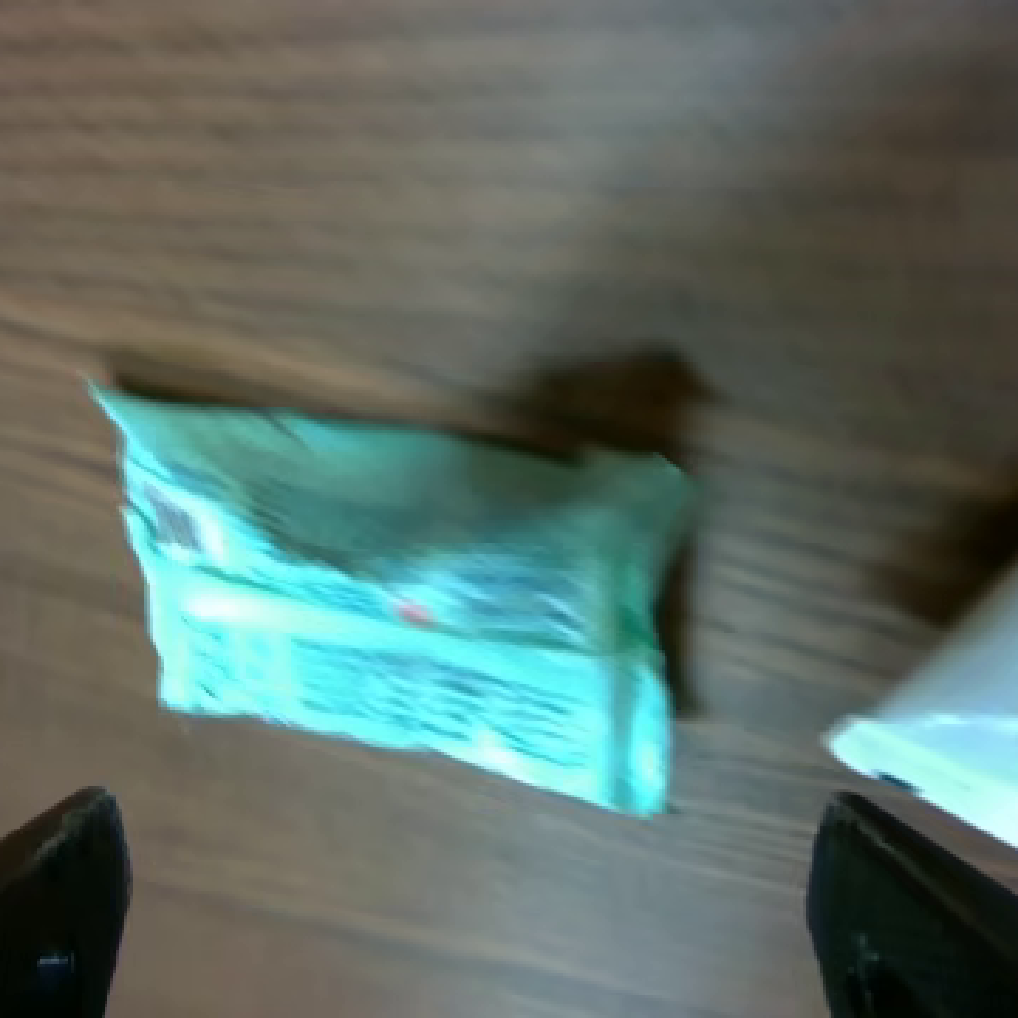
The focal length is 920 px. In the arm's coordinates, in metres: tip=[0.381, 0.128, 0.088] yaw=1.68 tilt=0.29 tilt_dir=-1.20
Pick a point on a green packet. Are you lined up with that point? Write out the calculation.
Green packet: pixel (405, 569)
Spot straight below the gripper: (590, 499)
Gap right in the picture: about -0.031 m
Gap up in the picture: about -0.013 m
Picture right, in the arm's axes = (cos(yaw), sin(yaw)) = (cos(1.68), sin(1.68)) = (-0.109, 0.994)
Picture up, in the arm's axes = (-sin(yaw), cos(yaw)) = (-0.994, -0.109)
Move = gap right * picture right + gap up * picture up = -0.031 * (-0.109, 0.994) + (-0.013) * (-0.994, -0.109) = (0.016, -0.029) m
Goal = tip + move = (0.381, 0.128) + (0.016, -0.029) = (0.397, 0.099) m
Length of the move = sqrt(0.016^2 + (-0.029)^2) = 0.033 m
Lined up (within 0.02 m)? 0.033 >= 0.02, so no
